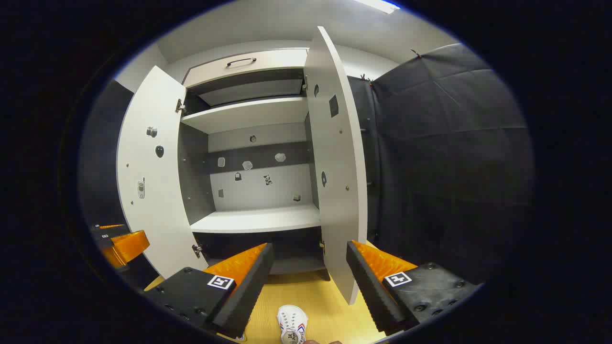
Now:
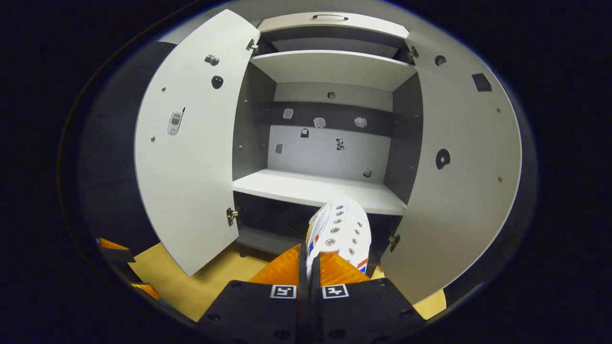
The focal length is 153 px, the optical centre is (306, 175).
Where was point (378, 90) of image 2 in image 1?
[291, 123]
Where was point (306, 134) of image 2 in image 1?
[239, 177]
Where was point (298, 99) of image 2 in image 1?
[227, 147]
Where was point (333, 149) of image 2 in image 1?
[263, 185]
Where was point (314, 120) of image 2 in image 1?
[243, 164]
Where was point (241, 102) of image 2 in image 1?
[181, 163]
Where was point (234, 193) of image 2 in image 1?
[194, 233]
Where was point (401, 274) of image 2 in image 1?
[336, 272]
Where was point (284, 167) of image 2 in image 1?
[229, 207]
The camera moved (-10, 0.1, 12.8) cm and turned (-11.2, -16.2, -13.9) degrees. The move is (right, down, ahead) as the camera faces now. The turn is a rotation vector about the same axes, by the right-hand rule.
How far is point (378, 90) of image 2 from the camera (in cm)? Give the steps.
Same point in image 1: (291, 123)
Lens distortion: too large to triangulate
Estimated depth ≈ 47.9 cm
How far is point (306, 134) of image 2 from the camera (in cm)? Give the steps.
Same point in image 1: (239, 177)
Lens distortion: too large to triangulate
Estimated depth ≈ 59.4 cm
